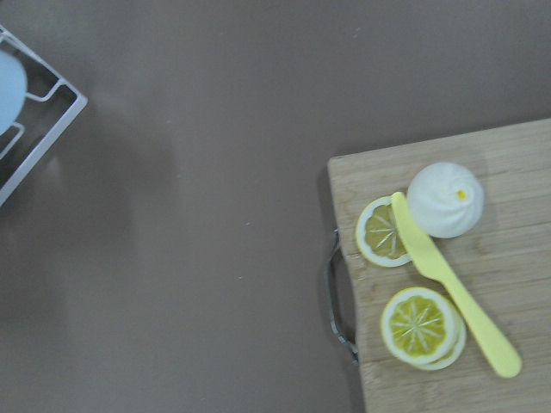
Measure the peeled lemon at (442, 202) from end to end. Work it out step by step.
Physical span ≈ 5.7 cm
Edge pixels: (419, 226), (472, 173)
Span in pixels = √((472 − 419)² + (226 − 173)²) = 75 px
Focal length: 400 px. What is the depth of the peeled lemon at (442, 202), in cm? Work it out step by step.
Depth = focal length × physical span ÷ span in pixels = 400 × 5.7 ÷ 75 = 30.4 cm
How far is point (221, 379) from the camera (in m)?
0.352
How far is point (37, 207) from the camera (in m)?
0.376
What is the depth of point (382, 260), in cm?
33.1
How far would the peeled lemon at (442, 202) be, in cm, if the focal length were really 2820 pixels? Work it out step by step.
Depth = focal length × physical span ÷ span in pixels = 2820 × 5.7 ÷ 75 = 214.3 cm
